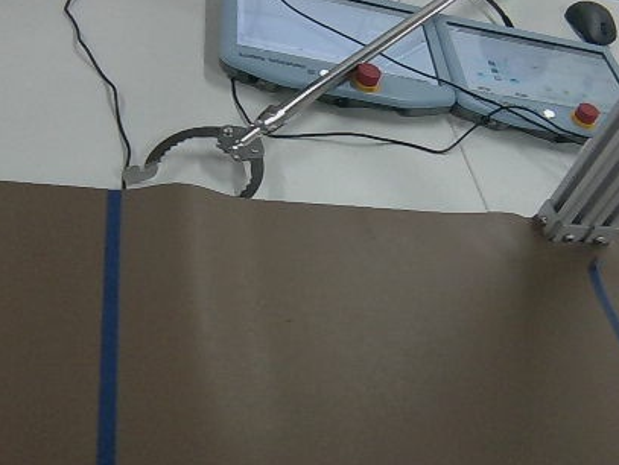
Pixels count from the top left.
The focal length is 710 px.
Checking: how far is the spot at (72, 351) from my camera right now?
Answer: The depth is 44.3 cm.
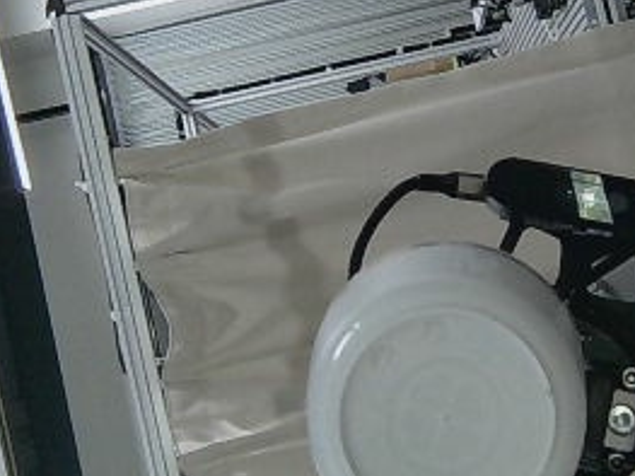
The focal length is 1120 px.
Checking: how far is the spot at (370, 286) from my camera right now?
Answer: The depth is 34.3 cm.
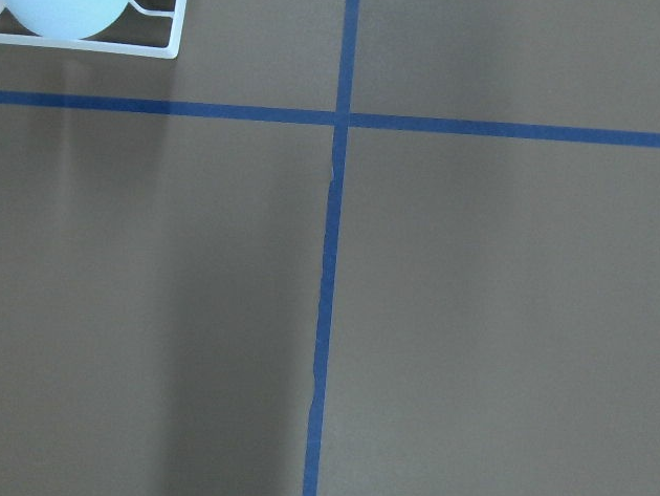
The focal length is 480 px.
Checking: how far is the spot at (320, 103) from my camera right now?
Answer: The depth is 34.7 cm.
